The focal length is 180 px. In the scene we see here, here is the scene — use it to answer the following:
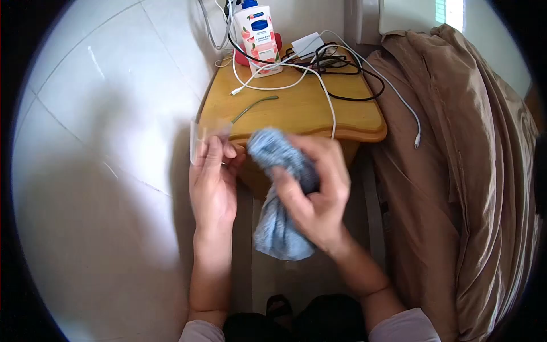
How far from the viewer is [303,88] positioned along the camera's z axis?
332 mm

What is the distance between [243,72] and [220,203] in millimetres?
383

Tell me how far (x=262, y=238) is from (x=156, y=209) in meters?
0.177

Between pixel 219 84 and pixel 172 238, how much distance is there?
0.374 meters

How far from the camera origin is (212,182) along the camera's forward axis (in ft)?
0.681

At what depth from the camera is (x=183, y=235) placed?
0.274 metres

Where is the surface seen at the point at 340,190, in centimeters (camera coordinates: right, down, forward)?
(6.4, 1.8, 18.1)

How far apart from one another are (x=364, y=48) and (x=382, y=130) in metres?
0.279

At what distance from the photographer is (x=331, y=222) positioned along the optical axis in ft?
0.633

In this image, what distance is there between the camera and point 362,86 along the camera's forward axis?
1.051 ft

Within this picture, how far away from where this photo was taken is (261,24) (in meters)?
0.240

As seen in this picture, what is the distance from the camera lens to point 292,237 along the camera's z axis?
225 mm

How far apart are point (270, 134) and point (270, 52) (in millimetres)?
257

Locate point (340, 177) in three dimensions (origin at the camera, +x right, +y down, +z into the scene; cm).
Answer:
(6.4, 0.3, 18.3)

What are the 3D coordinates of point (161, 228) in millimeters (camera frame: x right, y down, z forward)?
(-199, 89, 229)

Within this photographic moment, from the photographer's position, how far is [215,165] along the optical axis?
0.218m

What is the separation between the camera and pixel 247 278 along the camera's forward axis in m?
0.637
